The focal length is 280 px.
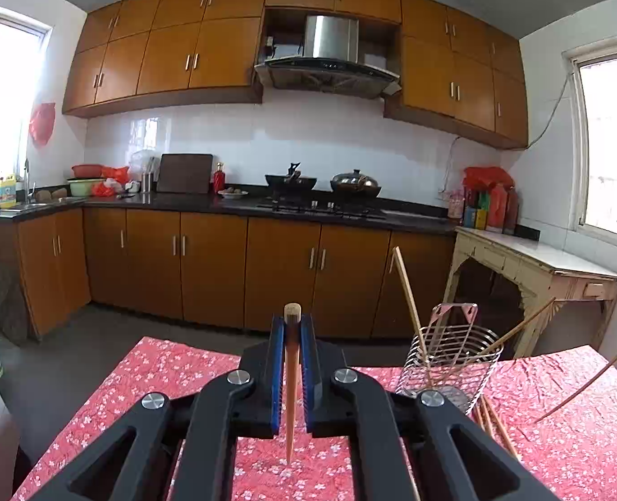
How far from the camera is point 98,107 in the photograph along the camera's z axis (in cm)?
139.0

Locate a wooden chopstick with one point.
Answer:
(292, 393)

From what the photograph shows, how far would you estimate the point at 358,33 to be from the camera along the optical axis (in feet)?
4.427

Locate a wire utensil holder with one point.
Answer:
[452,361]

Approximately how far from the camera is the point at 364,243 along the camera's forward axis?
140.1 centimetres

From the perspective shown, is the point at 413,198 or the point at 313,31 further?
the point at 413,198

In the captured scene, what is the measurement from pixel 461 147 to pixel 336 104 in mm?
1016

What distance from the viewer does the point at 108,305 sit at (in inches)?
58.44

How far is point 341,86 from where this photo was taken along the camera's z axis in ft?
5.075

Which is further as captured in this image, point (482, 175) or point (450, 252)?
point (482, 175)

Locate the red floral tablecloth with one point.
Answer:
(159,384)

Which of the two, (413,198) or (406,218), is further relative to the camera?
(413,198)

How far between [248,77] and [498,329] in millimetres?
1859

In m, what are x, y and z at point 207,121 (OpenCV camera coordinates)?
(-0.701, -0.919, 1.729)

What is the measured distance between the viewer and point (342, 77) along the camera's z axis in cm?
139.0

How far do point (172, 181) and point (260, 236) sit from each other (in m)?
0.896

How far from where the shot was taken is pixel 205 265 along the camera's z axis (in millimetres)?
1402

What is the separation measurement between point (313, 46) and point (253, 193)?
3.484 feet

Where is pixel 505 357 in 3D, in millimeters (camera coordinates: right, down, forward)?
(936, 500, 999)

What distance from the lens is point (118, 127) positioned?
1.690 m
